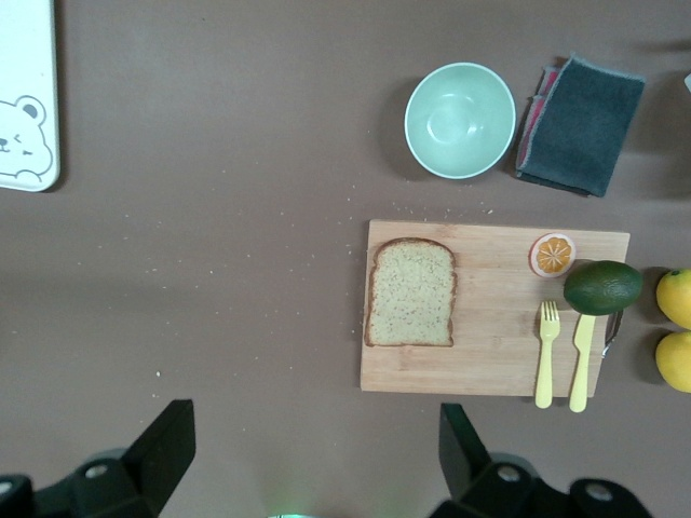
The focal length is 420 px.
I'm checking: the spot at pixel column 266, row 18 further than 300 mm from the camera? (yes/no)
yes
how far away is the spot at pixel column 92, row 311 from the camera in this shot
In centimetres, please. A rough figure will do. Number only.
56
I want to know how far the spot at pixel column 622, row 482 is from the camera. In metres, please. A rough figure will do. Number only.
0.63
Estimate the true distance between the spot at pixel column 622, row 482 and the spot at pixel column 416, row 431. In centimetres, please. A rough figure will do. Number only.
33
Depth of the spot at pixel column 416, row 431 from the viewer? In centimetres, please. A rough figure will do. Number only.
61
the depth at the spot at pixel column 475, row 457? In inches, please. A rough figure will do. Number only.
4
